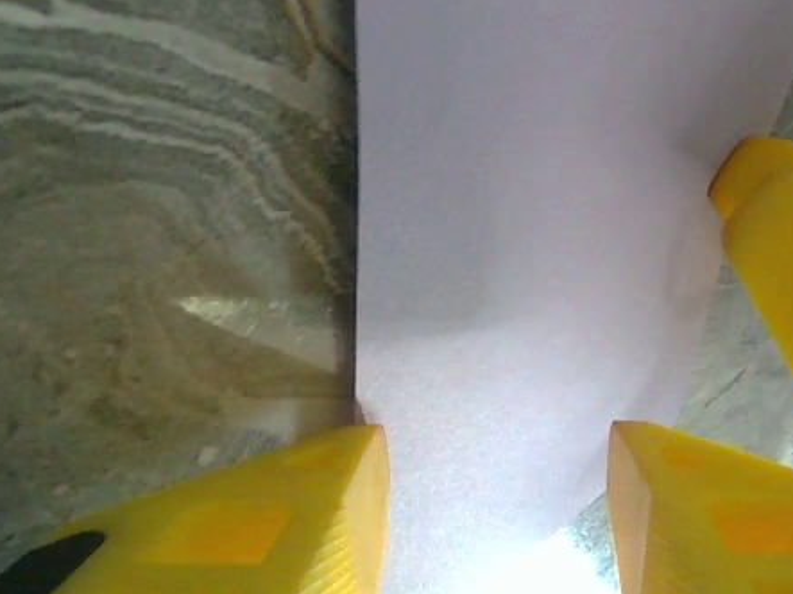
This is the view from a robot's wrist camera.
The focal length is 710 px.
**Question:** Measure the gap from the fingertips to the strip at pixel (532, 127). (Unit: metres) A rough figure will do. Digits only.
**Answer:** 0.04

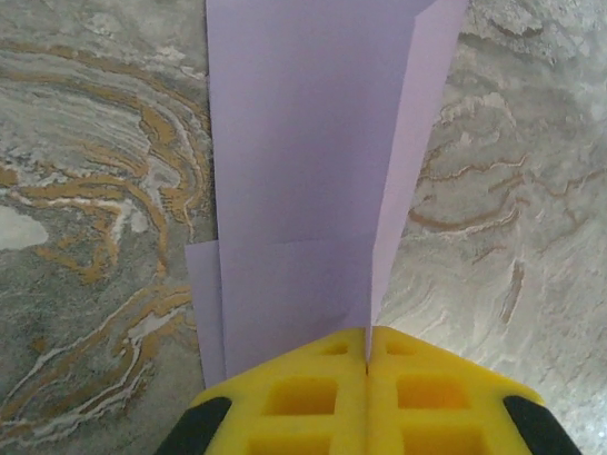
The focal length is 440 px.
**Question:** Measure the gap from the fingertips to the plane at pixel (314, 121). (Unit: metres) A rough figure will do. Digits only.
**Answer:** 0.07

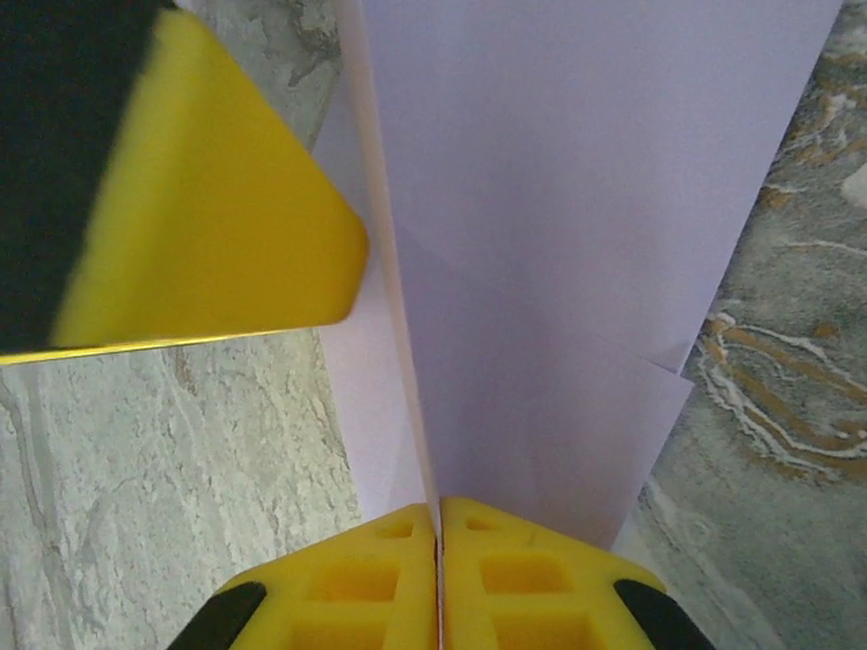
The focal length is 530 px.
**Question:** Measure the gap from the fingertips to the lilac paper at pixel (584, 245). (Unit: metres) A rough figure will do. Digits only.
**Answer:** 0.06

